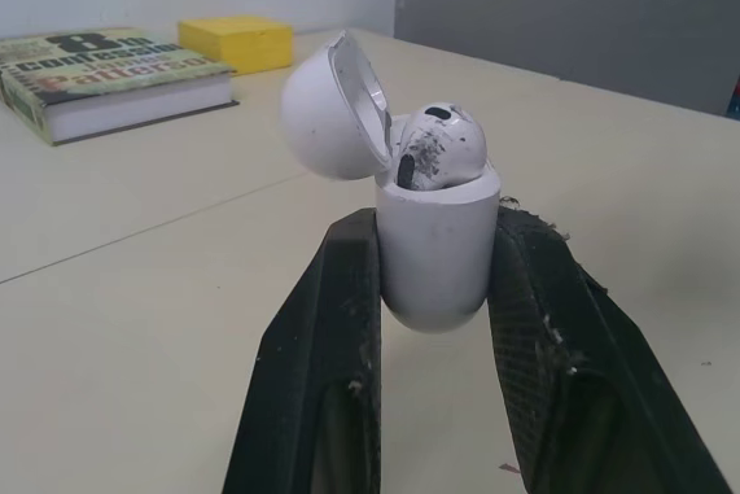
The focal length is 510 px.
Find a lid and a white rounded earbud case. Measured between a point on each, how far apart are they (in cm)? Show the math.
Lid: pixel (333, 104), depth: about 7.1 cm
White rounded earbud case: pixel (437, 224), depth: about 7.5 cm
Gap in the image plane: about 2.3 cm
Depth gap = 7.5 - 7.1 = 0.4 cm
Distance = sqrt(gap in the image plane^2 + depth gap^2) = sqrt(2.3^2 + 0.4^2) = 2.3 cm
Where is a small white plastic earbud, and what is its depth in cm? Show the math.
Pixel: (443, 151)
Edge pixels: (399, 146), (485, 146)
Size in the image = 485 - 399 = 86 px
True size: about 1.3 cm
Depth = focal length * true size / size in the image = 510 * 1.3 / 86 = 7.7 cm
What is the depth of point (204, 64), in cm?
49.7
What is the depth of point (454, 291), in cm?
8.1
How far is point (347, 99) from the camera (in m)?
0.072
